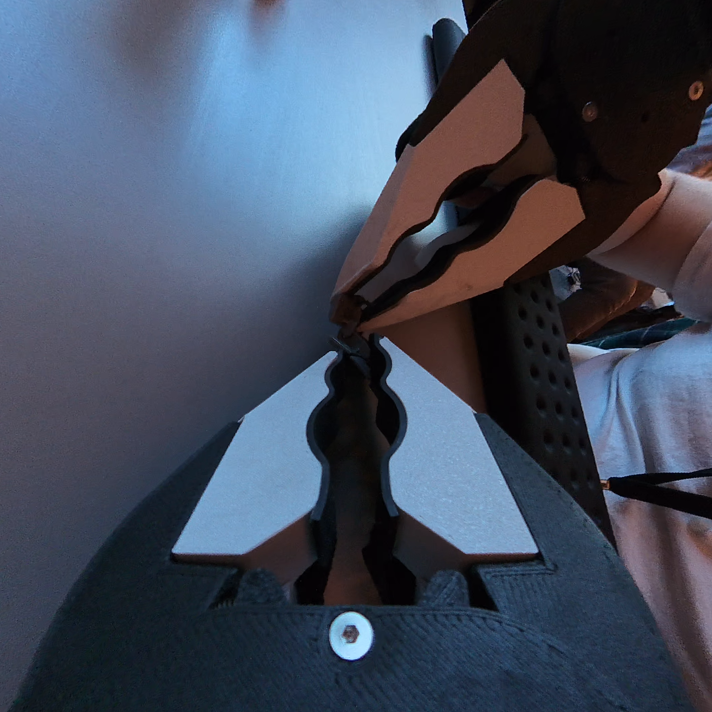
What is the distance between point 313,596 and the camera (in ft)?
0.40

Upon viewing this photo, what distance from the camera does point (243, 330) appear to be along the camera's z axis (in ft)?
0.46

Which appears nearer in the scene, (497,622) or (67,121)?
(497,622)

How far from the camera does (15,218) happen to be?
10.9cm

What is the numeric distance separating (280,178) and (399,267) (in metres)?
0.08

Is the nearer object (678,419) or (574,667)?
(574,667)

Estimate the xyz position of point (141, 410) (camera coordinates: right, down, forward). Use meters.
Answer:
(-0.064, 0.017, 0.111)

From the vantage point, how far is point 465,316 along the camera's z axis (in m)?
0.25

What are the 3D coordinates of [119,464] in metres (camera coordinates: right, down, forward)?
(-0.067, 0.031, 0.102)

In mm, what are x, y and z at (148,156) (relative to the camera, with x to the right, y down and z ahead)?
(-76, -72, 141)

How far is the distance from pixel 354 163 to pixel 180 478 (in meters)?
0.20

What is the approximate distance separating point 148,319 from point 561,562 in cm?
12.8

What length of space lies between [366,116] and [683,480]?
0.34 metres

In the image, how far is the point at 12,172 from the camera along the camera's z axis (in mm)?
113

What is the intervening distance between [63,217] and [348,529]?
14.1 cm

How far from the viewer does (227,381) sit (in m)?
0.13

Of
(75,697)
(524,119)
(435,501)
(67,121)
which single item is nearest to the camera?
(75,697)

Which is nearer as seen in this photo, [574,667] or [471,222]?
[574,667]

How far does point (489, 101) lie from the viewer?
13.4 cm

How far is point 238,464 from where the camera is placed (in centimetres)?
8.1

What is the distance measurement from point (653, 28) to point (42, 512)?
0.778 feet

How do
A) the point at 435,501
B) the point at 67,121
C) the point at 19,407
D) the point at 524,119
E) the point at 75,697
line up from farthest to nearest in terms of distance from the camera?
the point at 524,119
the point at 67,121
the point at 19,407
the point at 435,501
the point at 75,697

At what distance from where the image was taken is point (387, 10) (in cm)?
32.2
